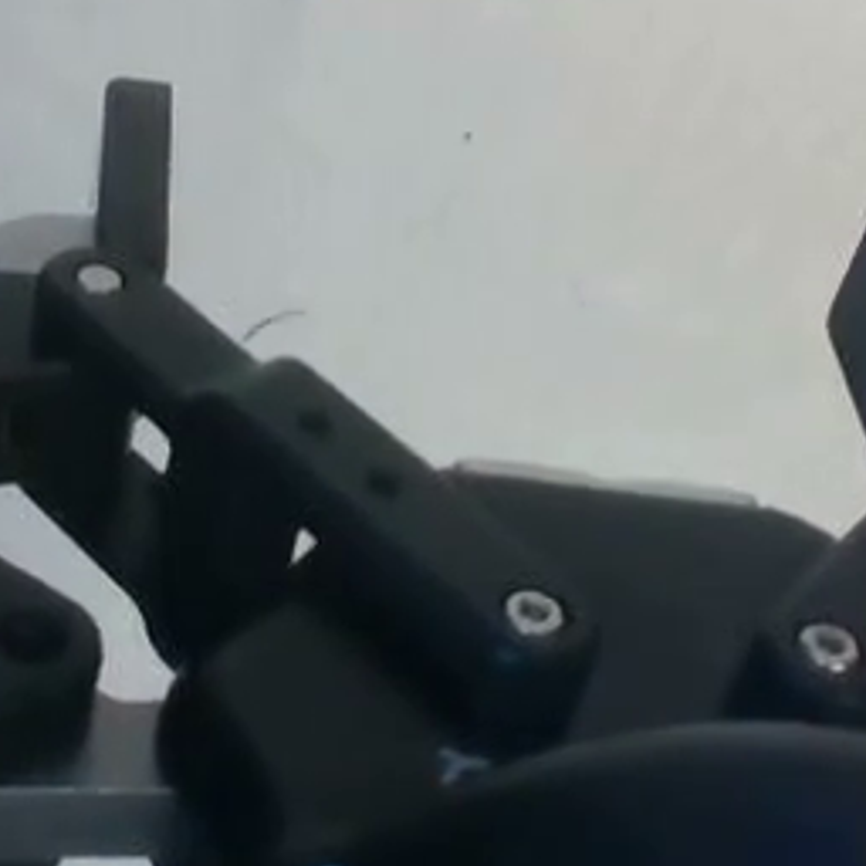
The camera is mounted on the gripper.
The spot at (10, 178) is zero centimetres above the work surface.
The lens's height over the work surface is forty-four centimetres.
